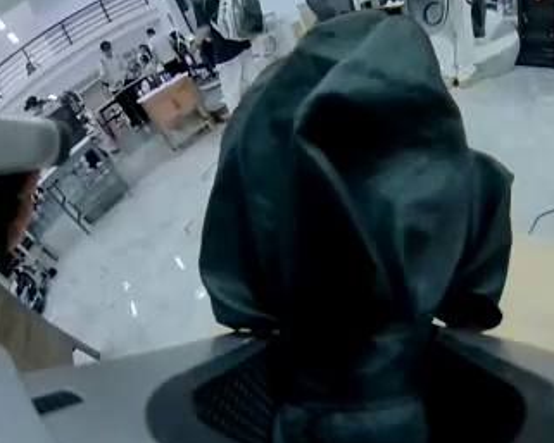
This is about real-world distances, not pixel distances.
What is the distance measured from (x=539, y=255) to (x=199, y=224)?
5.923ft

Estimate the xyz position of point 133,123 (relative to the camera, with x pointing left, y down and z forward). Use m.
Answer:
(2.696, -1.717, 4.628)

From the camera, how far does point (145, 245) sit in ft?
6.658

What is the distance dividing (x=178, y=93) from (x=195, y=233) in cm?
210.1

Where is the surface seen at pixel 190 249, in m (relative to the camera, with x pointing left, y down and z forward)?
(0.536, 0.170, 1.678)

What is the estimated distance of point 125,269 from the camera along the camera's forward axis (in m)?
1.951

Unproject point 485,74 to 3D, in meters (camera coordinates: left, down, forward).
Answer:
(-1.669, -1.263, 1.512)

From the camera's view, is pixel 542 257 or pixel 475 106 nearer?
pixel 542 257

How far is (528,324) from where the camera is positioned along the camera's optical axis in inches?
9.27

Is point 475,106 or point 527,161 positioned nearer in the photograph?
point 527,161

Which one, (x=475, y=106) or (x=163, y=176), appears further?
(x=163, y=176)

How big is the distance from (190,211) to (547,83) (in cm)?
294.1

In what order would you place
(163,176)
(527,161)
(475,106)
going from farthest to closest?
1. (163,176)
2. (475,106)
3. (527,161)

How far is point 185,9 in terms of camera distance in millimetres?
6093

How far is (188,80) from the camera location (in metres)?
2.943

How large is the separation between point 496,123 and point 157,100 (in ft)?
11.114

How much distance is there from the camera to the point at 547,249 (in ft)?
0.889

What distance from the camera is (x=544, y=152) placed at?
821 mm

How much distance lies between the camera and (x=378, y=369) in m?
0.062

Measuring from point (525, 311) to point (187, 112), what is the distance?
3.587 meters

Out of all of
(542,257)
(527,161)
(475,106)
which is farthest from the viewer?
(475,106)

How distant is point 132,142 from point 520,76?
4890 millimetres

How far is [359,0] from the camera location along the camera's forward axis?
8.741 ft
